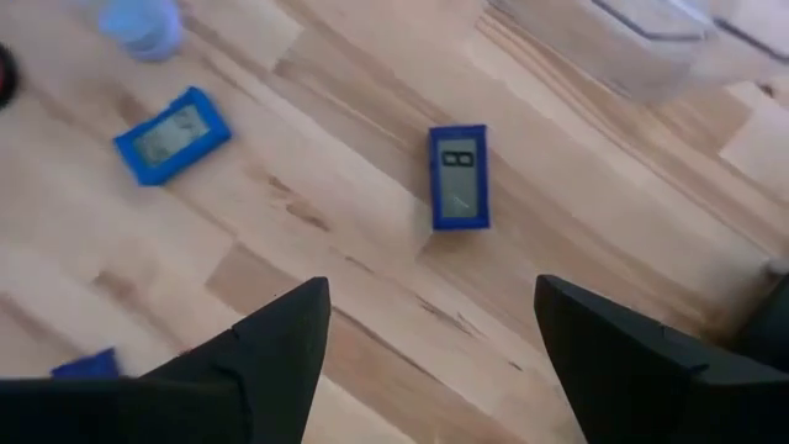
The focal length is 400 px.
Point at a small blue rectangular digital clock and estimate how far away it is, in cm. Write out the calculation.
Location: (170, 141)
Endpoints: (130, 167), (215, 109)
Span in the image = sqrt((215 - 130)^2 + (167 - 109)^2) = 103 px
Physical span: about 6.5 cm
Distance from the camera = focal length * physical span / span in the image = 400 * 6.5 / 103 = 25.2 cm
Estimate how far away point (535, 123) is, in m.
0.249
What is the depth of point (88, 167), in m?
0.262
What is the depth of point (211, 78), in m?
0.255
